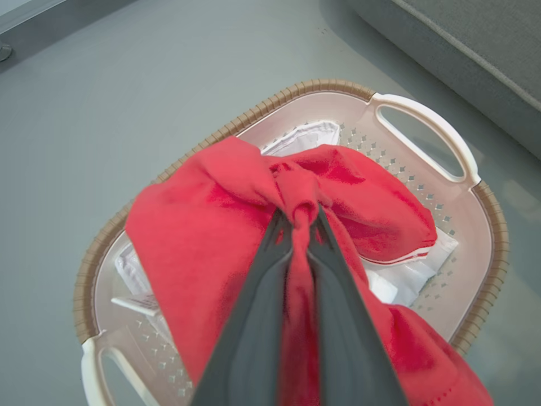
- What's the distance to the surface at column 39, row 169 from the camera position?
- 37.9 cm
- How far is the surface at column 201, row 110 from where the picture was taken?
- 40.3 cm
- Can you tell me which is farther away, the surface at column 476, row 213 or the surface at column 270, row 81?
- The surface at column 270, row 81
- Where along the depth axis is the surface at column 537, row 276, counting from the camera?
- 32.8 cm
- is the surface at column 257, row 121 more distant from the lens than the surface at column 416, row 141
- No
